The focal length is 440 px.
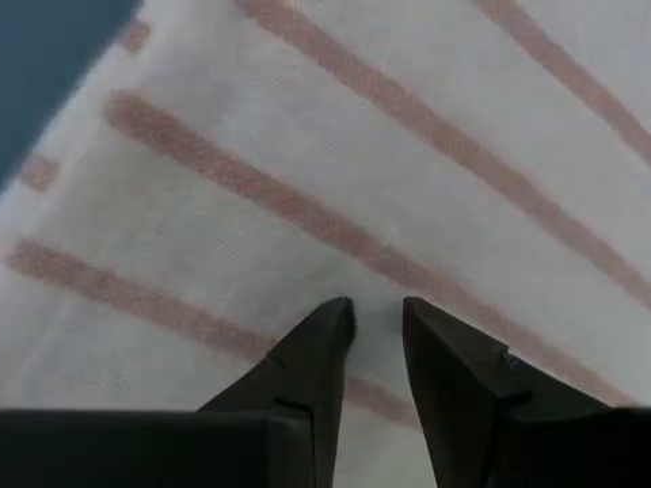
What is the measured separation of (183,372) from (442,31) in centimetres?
10.7

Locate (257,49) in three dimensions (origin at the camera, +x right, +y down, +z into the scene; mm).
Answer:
(-16, -45, 101)

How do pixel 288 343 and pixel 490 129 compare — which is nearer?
pixel 288 343

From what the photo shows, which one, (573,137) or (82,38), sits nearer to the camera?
(82,38)

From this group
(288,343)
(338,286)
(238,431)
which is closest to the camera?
(238,431)

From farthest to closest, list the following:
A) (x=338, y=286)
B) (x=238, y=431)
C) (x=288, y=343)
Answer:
(x=338, y=286)
(x=288, y=343)
(x=238, y=431)

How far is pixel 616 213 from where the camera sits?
5.34 inches

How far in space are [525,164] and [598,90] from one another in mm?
33

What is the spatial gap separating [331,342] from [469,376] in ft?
0.085

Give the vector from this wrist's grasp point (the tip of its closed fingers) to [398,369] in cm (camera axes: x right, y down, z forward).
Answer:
(0.9, 1.4, 1.1)

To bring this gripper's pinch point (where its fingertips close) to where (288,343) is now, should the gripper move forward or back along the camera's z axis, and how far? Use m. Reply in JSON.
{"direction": "back", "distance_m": 0.030}

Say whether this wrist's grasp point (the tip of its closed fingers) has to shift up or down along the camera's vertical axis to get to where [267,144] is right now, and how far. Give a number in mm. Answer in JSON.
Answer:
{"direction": "up", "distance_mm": 44}

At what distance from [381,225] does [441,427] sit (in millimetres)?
53

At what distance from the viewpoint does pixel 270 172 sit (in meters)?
0.105

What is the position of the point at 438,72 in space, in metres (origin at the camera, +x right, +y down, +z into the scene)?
(0.029, -0.044, 0.114)

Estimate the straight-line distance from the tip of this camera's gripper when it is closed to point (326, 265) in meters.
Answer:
0.019

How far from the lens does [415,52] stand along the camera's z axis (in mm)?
112

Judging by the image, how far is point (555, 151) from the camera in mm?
127

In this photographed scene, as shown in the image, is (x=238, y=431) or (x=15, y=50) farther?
(x=15, y=50)

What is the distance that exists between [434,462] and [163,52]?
102mm

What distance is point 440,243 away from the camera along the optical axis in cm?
12.0

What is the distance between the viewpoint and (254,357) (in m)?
0.109

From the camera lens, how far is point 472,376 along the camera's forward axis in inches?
2.56

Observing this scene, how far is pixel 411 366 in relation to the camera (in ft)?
0.312

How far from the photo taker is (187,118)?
99 millimetres

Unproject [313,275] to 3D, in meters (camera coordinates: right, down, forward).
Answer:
(-0.003, 0.008, 0.111)

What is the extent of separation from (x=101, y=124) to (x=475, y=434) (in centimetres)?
9.4
